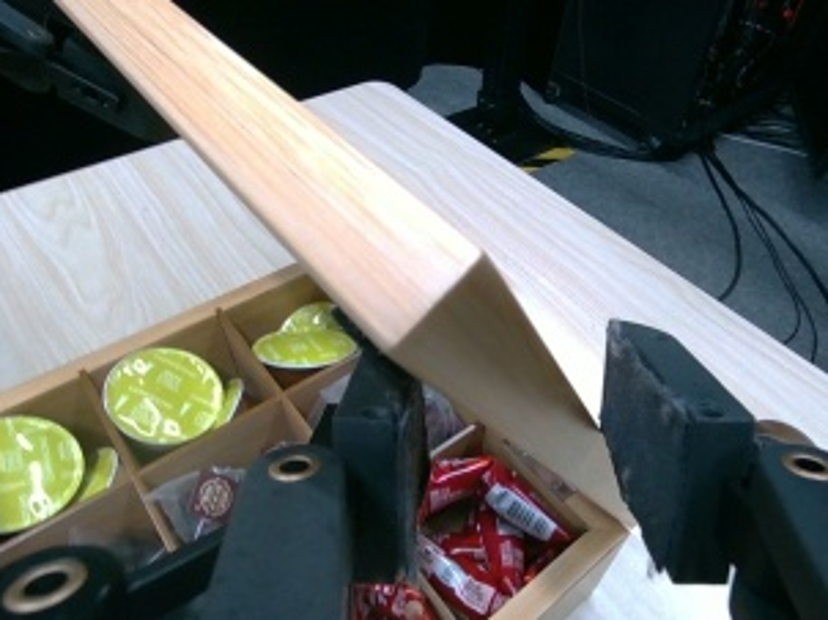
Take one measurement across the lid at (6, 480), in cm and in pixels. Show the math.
Physical size ≈ 5.1 cm
Endpoints: (6, 418), (6, 530)
Size in pixels = 530 - 418 = 112 px
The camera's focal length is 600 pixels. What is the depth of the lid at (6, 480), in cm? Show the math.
Distance from the camera = focal length * physical size / size in pixels = 600 * 5.1 / 112 = 27.3 cm
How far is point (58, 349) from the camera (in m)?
0.387
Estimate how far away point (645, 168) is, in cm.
172.7
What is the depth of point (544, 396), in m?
0.097
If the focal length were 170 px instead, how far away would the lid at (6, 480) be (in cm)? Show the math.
Distance from the camera = focal length * physical size / size in pixels = 170 * 5.1 / 112 = 7.7 cm
